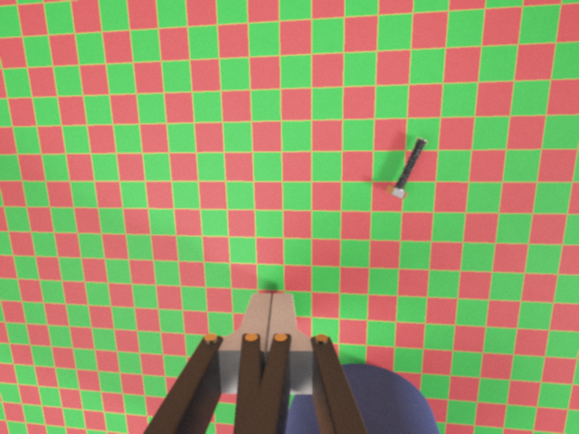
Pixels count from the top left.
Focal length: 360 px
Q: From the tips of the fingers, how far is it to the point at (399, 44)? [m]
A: 0.130 meters
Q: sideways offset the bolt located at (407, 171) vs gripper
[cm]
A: 5.8 centimeters to the right
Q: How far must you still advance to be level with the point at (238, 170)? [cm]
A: 1.2 centimeters
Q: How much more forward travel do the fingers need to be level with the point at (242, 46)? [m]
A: 0.014 meters
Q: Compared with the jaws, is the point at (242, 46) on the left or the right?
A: left
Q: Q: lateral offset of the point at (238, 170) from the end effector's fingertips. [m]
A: 0.016 meters to the left
